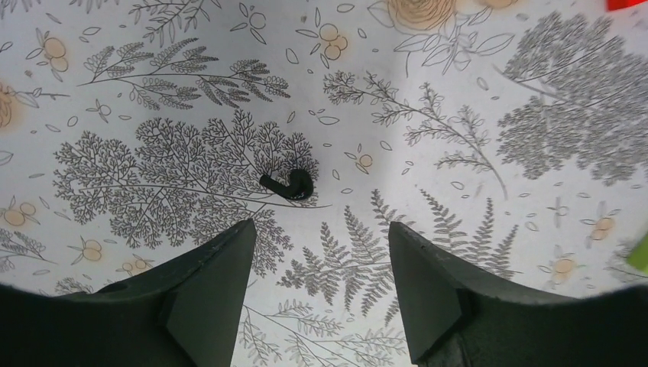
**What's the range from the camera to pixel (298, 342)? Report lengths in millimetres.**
233 mm

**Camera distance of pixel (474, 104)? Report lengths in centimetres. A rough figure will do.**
18 cm

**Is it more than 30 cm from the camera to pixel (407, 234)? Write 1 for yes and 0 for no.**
0

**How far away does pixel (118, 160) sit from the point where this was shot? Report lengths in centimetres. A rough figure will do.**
19 cm

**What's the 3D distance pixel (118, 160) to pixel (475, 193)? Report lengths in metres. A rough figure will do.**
0.21 m

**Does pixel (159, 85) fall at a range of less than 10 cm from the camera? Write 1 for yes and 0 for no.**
0

